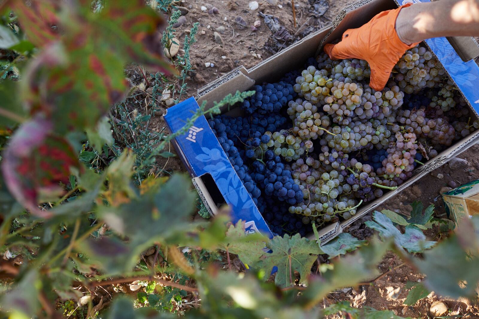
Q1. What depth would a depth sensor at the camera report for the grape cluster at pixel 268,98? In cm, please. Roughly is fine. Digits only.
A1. 75

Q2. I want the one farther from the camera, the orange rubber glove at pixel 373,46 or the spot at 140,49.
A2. orange rubber glove at pixel 373,46

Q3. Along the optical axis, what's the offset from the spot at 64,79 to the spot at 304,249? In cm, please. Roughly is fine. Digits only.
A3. 25

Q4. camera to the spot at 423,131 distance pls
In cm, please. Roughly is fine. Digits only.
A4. 76

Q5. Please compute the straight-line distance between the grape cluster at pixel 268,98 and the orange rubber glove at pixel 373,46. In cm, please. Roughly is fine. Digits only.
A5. 22

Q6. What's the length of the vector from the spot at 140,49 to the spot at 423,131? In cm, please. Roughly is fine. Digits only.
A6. 65

